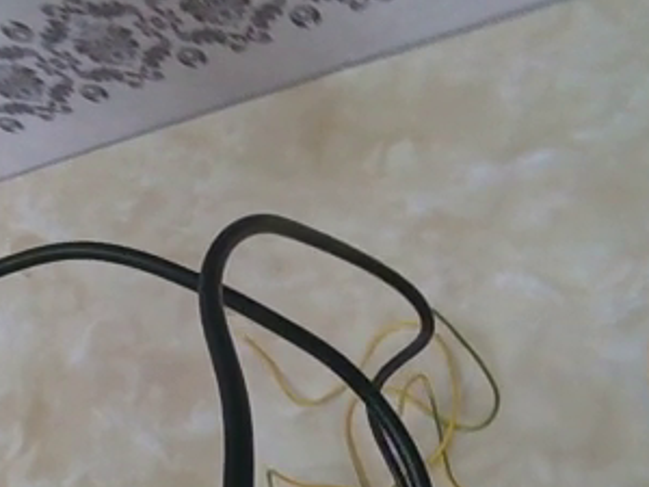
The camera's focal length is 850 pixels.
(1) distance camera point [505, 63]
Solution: 388 mm
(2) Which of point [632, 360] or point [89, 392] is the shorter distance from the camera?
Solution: point [632, 360]
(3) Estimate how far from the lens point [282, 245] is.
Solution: 404 mm
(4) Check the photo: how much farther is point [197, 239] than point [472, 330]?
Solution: 76 mm
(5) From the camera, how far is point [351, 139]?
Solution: 409 mm
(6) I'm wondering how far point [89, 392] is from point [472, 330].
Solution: 198 mm
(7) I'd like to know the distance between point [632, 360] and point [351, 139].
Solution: 160 mm
